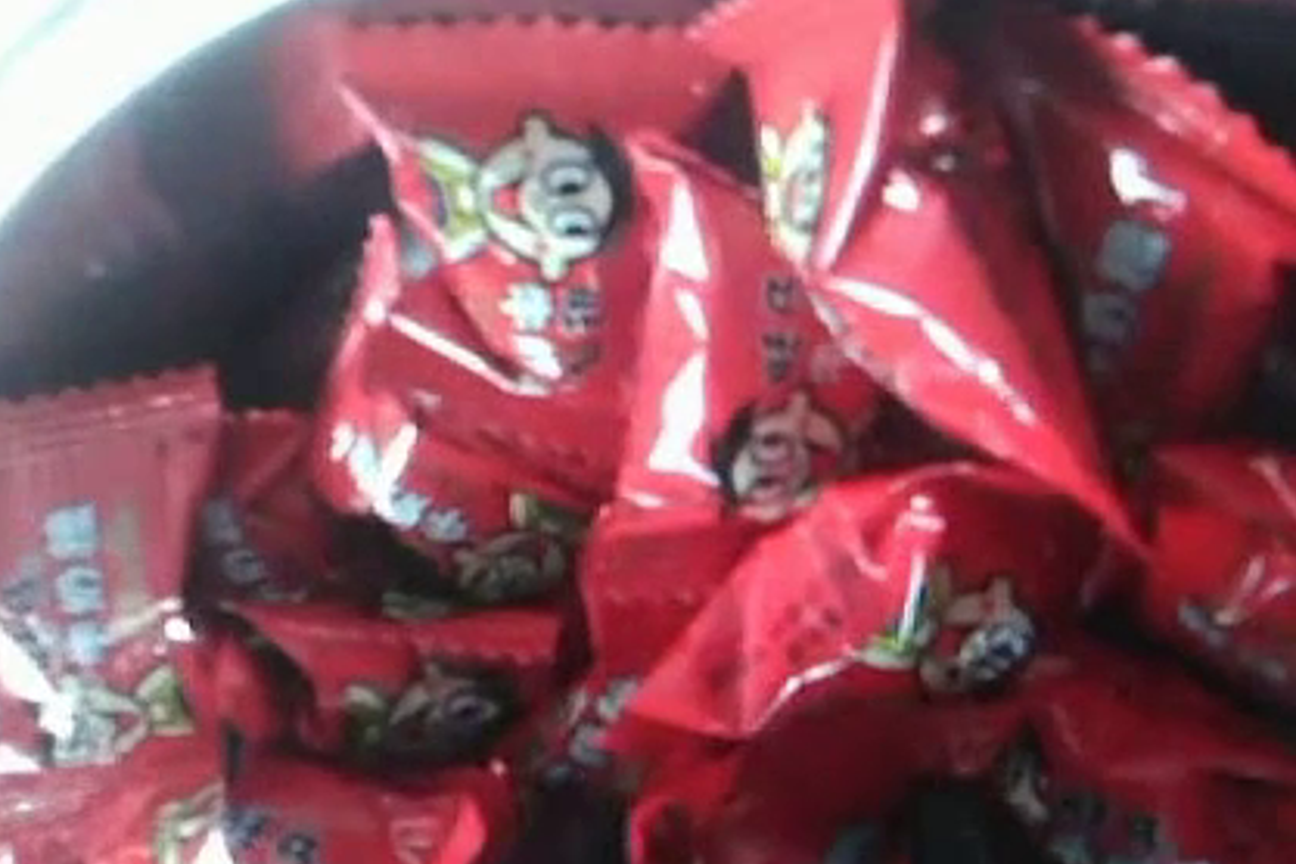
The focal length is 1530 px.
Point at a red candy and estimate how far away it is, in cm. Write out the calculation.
Pixel: (45, 511)
Edge pixels: (40, 400), (101, 761)
Apparent size = √((101 - 40)² + (761 - 400)²) = 366 px
Real size ≈ 3.4 cm
Depth = focal length · real size / apparent size = 1530 · 3.4 / 366 = 14.2 cm
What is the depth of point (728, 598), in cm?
12.9
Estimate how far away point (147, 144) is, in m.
0.124
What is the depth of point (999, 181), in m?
0.099
